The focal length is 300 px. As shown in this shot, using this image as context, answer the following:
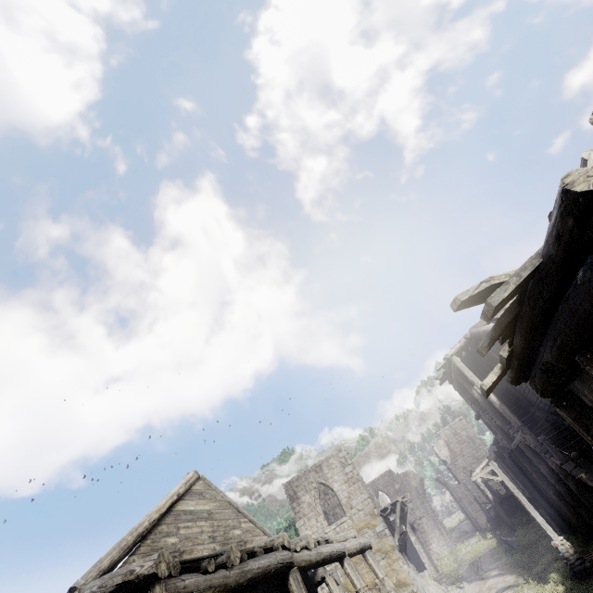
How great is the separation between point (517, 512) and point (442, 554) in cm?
1073

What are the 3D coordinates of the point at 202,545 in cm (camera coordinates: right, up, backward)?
(-314, -830, -989)

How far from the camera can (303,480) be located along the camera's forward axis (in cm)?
2477

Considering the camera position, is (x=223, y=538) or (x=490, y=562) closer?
(x=223, y=538)

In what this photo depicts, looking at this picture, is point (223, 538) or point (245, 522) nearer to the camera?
point (223, 538)

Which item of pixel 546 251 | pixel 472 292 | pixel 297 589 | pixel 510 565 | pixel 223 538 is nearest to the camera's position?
pixel 546 251

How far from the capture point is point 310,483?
2444 centimetres

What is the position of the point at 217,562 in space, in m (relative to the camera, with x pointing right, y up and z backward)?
(-1.93, -6.50, -7.24)

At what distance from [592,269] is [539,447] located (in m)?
17.3

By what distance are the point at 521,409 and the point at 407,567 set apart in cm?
1302

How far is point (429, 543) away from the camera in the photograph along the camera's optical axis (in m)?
37.2

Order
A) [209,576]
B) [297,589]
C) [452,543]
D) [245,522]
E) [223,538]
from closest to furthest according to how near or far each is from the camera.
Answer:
1. [209,576]
2. [297,589]
3. [223,538]
4. [245,522]
5. [452,543]

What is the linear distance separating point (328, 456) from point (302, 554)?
16.6 metres

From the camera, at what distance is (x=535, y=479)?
1967cm

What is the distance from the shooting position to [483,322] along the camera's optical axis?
19.8 m

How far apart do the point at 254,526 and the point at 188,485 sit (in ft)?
11.6

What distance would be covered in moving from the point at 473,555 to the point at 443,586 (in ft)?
24.4

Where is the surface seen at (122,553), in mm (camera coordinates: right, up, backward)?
(-4605, -6816, -7859)

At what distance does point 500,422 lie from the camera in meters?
18.4

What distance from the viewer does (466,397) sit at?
869 inches

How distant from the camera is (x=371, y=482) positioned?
4353 cm

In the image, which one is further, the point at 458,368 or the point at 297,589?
the point at 458,368

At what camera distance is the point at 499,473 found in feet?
51.1
